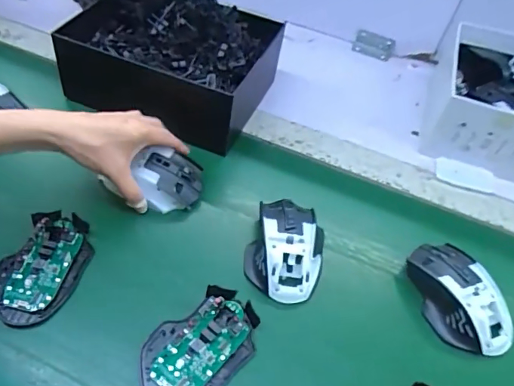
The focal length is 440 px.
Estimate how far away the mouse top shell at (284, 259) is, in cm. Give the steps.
Opposite edges: (284, 199), (284, 305)
Actual size ≈ 10.6 cm
Size in the image = 305 - 199 = 106 px
Depth = focal length × actual size / size in the image = 440 × 10.6 / 106 = 44.0 cm
